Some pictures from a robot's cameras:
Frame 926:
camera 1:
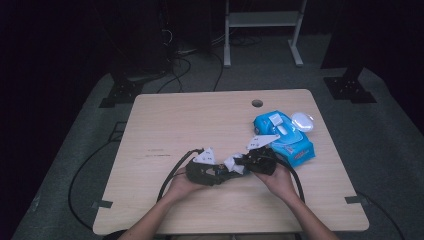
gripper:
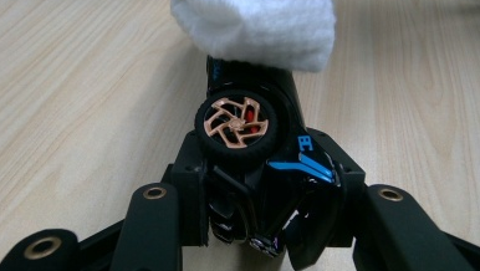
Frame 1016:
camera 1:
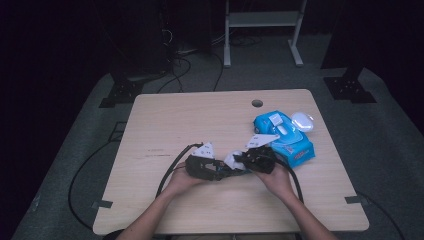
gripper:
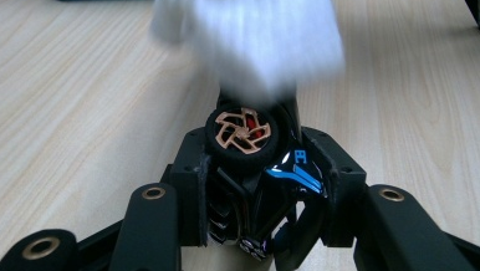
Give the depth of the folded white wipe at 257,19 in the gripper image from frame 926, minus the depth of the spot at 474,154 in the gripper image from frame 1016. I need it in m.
-0.106m.

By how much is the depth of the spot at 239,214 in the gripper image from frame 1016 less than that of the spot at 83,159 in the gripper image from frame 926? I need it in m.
0.055m.

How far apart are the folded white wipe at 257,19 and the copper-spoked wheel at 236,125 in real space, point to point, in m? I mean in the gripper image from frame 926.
~0.029m.

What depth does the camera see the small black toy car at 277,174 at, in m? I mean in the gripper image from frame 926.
~0.074m.

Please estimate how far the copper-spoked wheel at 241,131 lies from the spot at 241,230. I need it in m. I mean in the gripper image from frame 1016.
~0.029m.

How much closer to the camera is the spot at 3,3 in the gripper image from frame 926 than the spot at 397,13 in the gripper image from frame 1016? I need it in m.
0.065m.

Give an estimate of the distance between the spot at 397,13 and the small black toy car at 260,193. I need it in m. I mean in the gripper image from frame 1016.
~0.266m.

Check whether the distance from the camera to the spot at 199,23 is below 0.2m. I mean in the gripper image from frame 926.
Yes.

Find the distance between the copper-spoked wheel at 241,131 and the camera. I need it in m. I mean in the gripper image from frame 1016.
~0.078m.

